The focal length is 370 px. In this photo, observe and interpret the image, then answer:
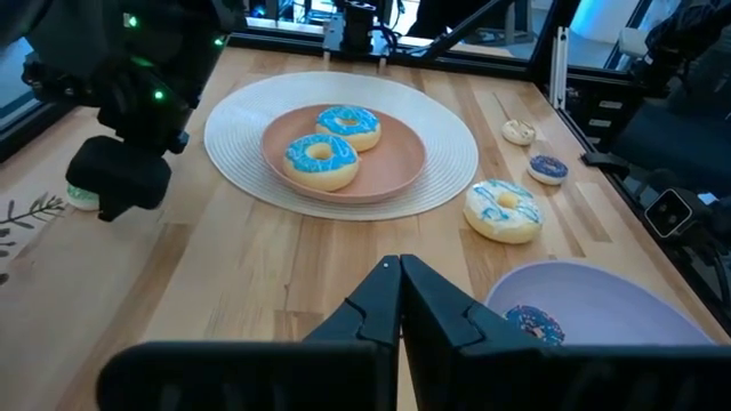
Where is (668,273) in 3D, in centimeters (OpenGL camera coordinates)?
(31.3, -6.7, -38.1)

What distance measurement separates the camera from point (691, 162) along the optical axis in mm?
1218

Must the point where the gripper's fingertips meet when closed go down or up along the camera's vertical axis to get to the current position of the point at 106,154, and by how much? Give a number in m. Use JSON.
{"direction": "up", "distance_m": 0.060}

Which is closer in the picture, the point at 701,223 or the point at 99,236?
the point at 99,236

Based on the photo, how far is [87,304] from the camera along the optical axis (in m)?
0.282

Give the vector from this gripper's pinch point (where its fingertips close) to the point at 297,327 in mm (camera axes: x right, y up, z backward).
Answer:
(-65, -73, -179)

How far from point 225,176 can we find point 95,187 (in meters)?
0.150

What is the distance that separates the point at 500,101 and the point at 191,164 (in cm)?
52.0

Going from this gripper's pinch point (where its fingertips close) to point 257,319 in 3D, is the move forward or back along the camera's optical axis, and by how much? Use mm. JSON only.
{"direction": "forward", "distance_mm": 180}

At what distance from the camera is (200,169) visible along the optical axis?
417mm

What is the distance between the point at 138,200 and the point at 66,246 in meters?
0.102

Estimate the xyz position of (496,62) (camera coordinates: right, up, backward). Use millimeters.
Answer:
(264, 303, -758)

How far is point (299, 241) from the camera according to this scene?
0.355 meters

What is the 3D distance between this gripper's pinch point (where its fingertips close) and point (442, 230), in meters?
0.289

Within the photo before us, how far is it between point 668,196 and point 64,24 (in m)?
0.555

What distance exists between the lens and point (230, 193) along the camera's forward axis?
1.292 feet

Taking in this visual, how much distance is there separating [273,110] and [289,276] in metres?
0.300

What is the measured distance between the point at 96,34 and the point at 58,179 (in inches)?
9.57

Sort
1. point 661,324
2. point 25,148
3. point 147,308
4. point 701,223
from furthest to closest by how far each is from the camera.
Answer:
point 25,148
point 701,223
point 661,324
point 147,308

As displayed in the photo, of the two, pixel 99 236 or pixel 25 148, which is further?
pixel 25 148

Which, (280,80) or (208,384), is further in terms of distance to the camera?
(280,80)

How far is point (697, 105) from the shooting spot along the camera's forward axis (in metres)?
1.651

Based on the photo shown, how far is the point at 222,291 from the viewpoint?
0.304 meters

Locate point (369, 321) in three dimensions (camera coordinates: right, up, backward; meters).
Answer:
(0.000, -0.020, -0.066)

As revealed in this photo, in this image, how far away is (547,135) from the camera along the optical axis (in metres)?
0.581

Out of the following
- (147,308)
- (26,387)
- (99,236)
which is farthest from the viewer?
(99,236)

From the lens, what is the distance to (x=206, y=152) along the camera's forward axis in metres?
0.443
